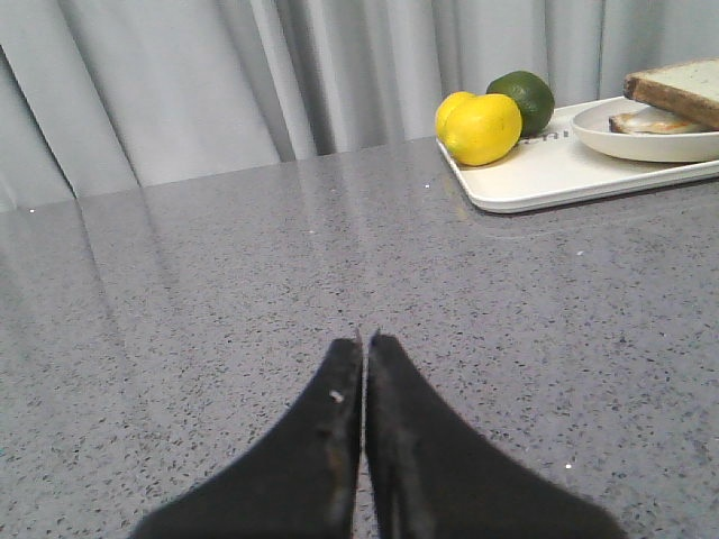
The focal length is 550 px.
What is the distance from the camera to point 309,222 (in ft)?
1.576

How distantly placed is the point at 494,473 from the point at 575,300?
0.783 ft

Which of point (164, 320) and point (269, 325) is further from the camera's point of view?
point (164, 320)

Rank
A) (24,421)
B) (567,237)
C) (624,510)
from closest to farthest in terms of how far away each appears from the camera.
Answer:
1. (624,510)
2. (24,421)
3. (567,237)

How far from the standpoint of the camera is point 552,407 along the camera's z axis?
0.221 meters

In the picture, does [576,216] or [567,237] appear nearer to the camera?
[567,237]

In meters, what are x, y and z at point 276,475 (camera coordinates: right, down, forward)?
(-0.010, 0.028, 0.067)

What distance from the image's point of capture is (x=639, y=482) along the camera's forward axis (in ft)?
0.597

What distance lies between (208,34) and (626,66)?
0.508m

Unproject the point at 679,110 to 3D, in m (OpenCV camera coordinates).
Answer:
(0.237, -0.100, 0.414)

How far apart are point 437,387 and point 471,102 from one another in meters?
0.339

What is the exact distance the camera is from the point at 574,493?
182 millimetres

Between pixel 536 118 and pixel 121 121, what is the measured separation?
50.8cm

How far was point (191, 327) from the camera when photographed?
34.3 cm

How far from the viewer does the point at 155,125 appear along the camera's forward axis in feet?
2.317

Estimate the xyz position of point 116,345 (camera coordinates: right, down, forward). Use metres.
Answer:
(-0.150, 0.062, 0.341)

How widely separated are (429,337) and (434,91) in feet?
1.578

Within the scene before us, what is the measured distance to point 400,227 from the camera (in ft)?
1.400

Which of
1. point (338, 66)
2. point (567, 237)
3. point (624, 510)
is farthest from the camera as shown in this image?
point (338, 66)

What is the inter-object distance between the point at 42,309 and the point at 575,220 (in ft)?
1.290

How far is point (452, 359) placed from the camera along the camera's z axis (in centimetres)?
26.0

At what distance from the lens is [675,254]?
0.310 metres

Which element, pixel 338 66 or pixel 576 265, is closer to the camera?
pixel 576 265
